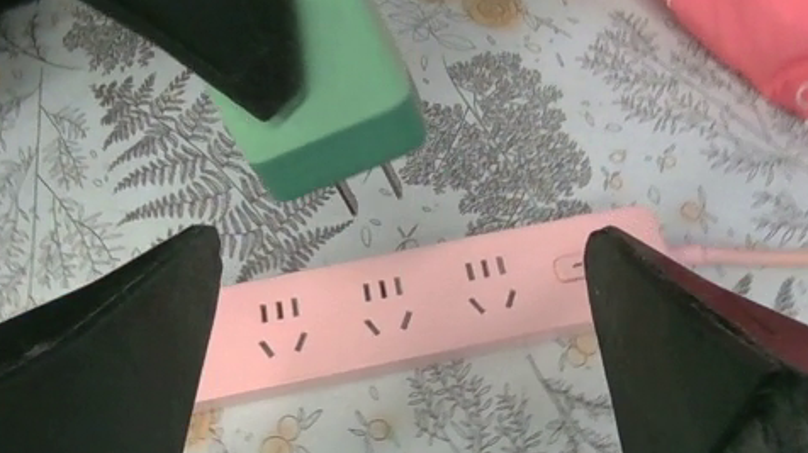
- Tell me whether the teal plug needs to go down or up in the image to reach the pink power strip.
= down
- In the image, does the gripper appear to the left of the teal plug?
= nope
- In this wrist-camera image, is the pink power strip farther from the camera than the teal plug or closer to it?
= farther
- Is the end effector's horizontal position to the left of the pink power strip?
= yep
